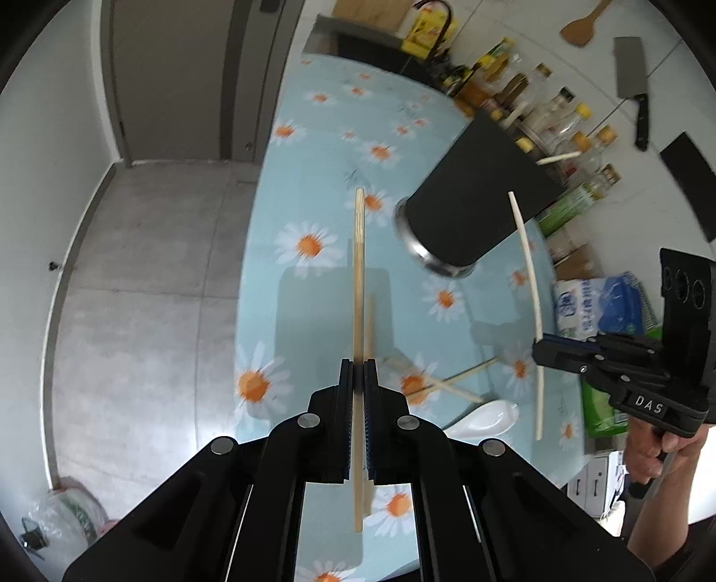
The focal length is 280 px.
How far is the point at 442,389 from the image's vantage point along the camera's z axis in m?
0.24

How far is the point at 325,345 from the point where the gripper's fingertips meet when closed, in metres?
0.09

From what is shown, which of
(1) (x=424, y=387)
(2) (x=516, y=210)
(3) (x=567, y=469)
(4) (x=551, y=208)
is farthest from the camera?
(4) (x=551, y=208)

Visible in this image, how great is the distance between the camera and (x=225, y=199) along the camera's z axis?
1.21 meters

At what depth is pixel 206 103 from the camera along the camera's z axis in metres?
0.90

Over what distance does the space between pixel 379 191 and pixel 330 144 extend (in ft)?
0.32

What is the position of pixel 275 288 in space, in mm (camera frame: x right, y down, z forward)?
(-70, -10, 223)

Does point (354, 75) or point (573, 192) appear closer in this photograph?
point (573, 192)

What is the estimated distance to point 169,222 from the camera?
3.495 feet

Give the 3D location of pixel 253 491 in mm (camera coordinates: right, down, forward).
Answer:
(-24, 44, 49)

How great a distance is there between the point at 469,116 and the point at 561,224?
386mm

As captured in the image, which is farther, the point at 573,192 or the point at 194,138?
the point at 194,138

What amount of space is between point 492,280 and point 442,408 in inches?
7.02

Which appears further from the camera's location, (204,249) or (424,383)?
(204,249)

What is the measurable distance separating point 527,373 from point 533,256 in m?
0.21

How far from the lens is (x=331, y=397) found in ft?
0.31

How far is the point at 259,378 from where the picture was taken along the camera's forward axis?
0.19 m

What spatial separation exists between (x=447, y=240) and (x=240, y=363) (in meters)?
0.22

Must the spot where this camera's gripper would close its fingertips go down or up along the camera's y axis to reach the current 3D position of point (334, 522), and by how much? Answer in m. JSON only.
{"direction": "down", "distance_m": 0.139}

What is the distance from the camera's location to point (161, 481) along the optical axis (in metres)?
0.68

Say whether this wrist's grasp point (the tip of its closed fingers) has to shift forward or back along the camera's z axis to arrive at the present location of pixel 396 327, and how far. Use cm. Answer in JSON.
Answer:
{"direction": "forward", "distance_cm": 11.8}

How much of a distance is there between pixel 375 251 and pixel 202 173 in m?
1.43

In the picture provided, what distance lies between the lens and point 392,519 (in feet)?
0.58

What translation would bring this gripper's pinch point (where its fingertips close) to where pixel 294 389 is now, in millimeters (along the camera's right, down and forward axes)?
(-49, 33, 67)

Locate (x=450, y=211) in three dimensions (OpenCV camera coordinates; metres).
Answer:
(0.083, -0.080, 0.235)

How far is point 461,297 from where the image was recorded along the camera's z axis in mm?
291

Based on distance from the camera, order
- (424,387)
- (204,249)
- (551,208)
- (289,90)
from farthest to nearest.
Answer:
(204,249)
(551,208)
(289,90)
(424,387)
